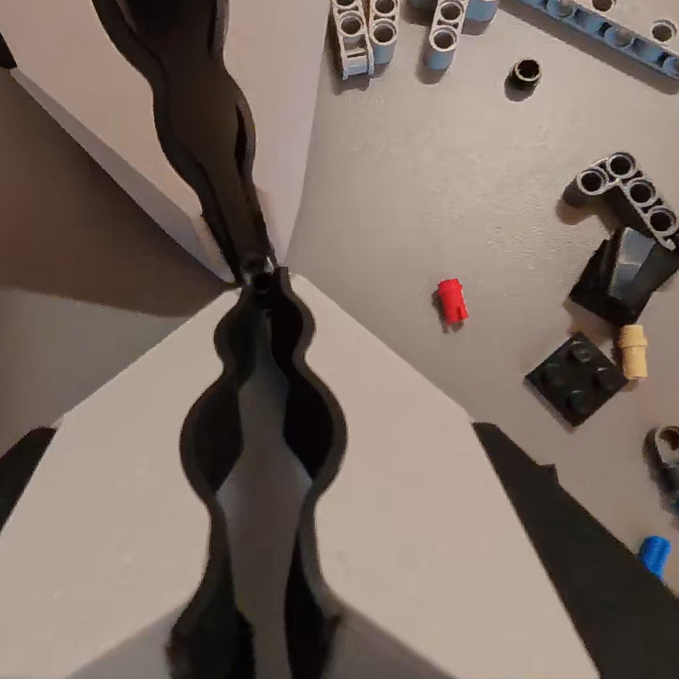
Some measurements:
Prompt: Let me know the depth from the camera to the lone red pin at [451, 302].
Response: About 16.6 centimetres.

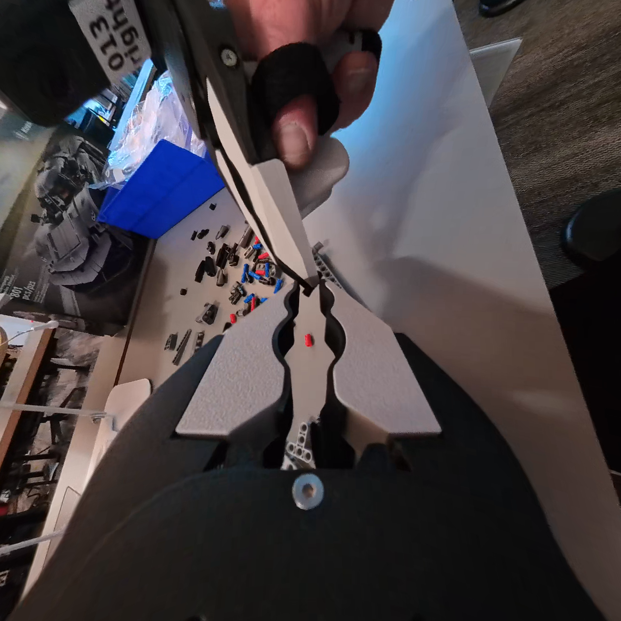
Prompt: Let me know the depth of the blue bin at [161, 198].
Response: About 44.0 centimetres.

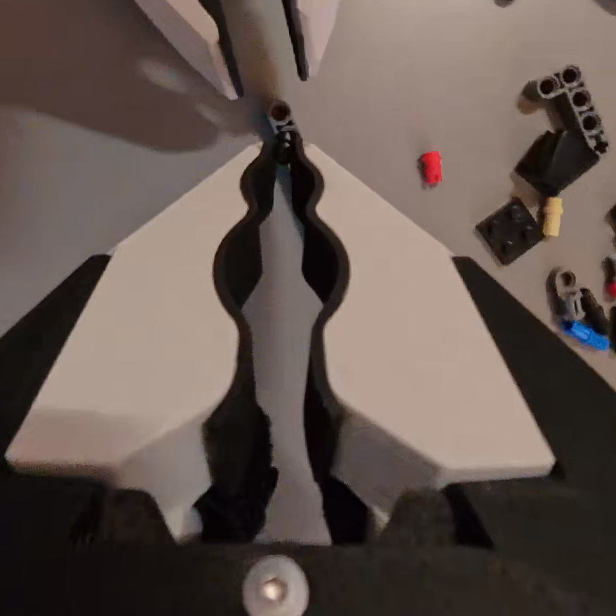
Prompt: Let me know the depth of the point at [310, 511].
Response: About 19.8 centimetres.

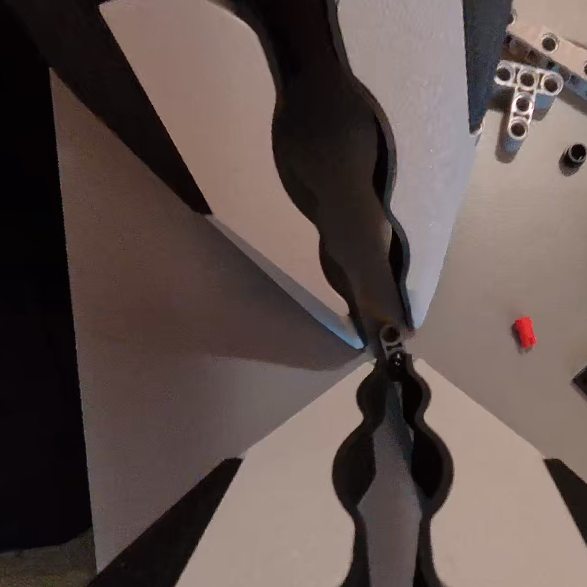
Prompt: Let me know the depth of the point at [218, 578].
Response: About 6.7 centimetres.

